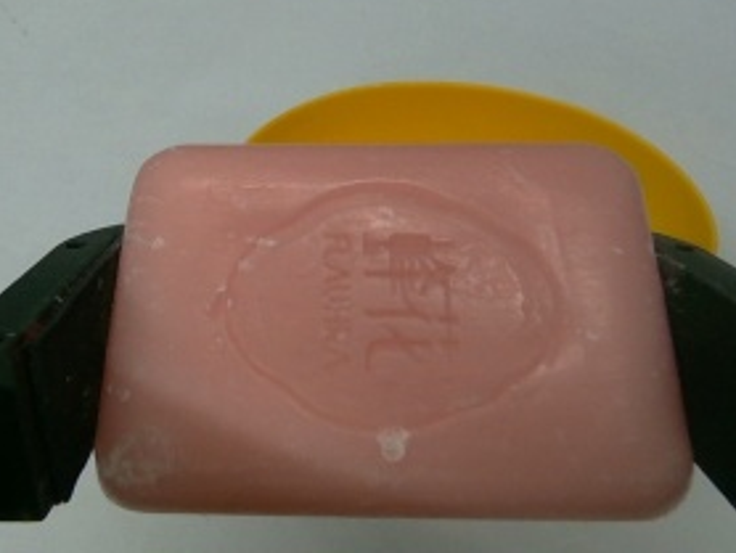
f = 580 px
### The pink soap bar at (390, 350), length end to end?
7.4cm

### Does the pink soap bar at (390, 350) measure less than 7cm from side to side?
yes

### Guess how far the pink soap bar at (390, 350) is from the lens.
7.3cm

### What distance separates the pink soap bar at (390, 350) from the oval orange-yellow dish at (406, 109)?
11.6cm

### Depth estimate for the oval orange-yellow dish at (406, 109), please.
17.5cm

